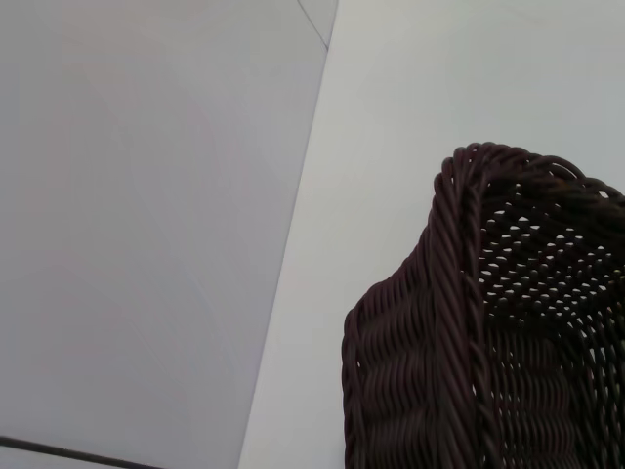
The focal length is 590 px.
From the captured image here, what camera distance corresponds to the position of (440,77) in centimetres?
48.0

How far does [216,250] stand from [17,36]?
0.605 ft

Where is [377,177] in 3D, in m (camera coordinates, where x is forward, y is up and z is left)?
(0.473, 0.048, -0.057)

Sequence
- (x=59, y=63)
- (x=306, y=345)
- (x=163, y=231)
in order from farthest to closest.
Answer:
1. (x=306, y=345)
2. (x=163, y=231)
3. (x=59, y=63)

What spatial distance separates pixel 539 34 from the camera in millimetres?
447

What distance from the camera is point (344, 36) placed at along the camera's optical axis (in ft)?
1.792

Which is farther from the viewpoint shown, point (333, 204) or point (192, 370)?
point (333, 204)

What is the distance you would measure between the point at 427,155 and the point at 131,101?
0.759 feet

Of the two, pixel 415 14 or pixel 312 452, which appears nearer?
pixel 312 452

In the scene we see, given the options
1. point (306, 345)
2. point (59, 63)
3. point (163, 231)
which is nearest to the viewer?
point (59, 63)

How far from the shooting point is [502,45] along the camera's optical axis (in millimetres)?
465

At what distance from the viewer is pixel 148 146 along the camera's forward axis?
33.9cm

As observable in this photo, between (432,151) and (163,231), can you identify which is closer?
(163,231)

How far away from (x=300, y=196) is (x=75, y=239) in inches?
9.29

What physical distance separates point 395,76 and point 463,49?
0.190ft

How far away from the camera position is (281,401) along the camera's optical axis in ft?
1.417

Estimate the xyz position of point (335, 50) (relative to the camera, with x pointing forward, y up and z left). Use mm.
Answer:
(544, 170, -27)

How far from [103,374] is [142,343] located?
0.032 meters

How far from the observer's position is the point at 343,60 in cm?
53.7

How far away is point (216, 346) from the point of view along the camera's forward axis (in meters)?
0.406

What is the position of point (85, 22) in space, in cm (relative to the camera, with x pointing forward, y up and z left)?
(29.2, 10.4, 10.7)

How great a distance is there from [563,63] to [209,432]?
0.360 m

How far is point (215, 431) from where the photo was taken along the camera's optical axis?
404 mm
